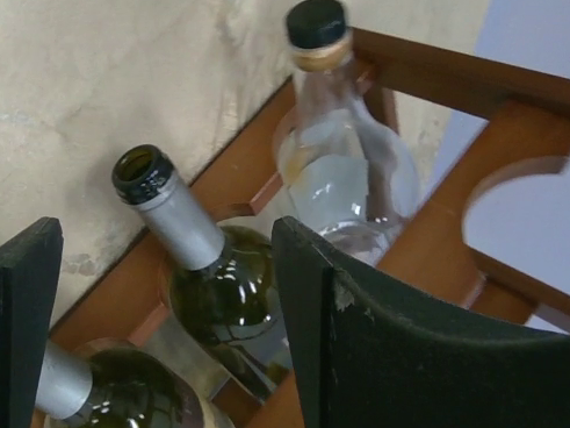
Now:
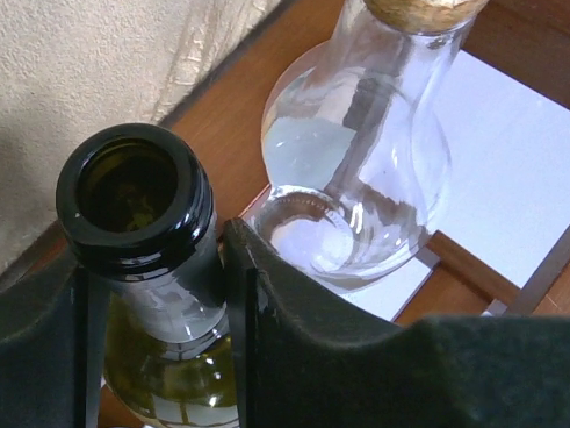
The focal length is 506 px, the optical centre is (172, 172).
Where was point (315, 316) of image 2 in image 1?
on the gripper
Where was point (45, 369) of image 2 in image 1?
on the gripper
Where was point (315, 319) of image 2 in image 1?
on the gripper
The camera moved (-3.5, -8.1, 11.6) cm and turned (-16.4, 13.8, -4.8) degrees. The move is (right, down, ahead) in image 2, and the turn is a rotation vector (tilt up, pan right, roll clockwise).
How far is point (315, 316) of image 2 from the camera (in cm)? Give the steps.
Match in image 1: it moves with the camera, so can't triangulate
Depth ≈ 7.6 cm
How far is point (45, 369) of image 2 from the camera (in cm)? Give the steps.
Match in image 1: it moves with the camera, so can't triangulate
Depth ≈ 6.7 cm
